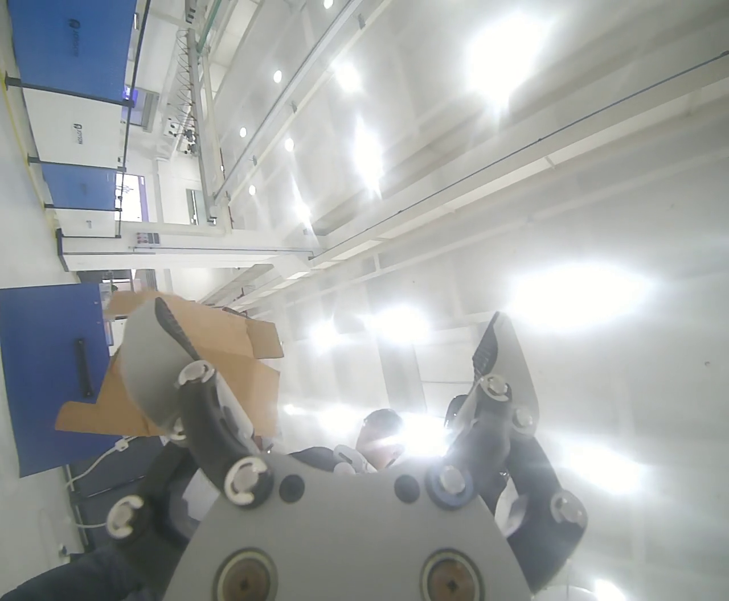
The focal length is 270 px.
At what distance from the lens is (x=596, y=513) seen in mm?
3372

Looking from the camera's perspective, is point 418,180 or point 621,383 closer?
point 621,383

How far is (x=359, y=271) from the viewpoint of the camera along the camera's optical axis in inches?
263.91

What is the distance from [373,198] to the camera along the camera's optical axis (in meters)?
5.616

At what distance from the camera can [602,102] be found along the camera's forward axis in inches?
125.12

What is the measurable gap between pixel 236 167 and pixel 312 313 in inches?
157.15

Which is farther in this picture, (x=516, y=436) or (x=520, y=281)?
(x=520, y=281)

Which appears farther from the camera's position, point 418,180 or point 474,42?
point 418,180

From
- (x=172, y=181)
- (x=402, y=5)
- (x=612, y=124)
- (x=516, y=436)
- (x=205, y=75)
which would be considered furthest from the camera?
(x=172, y=181)

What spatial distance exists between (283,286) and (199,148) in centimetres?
385.7

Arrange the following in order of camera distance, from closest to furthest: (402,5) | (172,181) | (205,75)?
1. (402,5)
2. (205,75)
3. (172,181)

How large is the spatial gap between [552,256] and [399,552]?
5369 mm

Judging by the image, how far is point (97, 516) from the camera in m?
3.141

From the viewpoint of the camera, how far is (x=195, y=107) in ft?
19.742

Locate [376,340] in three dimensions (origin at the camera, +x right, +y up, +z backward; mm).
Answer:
(509, -905, -6194)

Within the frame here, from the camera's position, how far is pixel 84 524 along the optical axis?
9.989 feet

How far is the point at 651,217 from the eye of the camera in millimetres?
3503

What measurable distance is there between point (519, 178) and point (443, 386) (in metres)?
3.867

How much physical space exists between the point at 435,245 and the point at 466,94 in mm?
2559

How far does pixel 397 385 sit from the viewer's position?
5.787 meters

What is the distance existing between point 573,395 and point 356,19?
6580 millimetres

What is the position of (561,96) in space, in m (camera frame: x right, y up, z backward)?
(2.780, 2.735, -3.402)

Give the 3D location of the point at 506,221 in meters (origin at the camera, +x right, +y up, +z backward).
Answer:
(2.686, 1.396, -4.764)
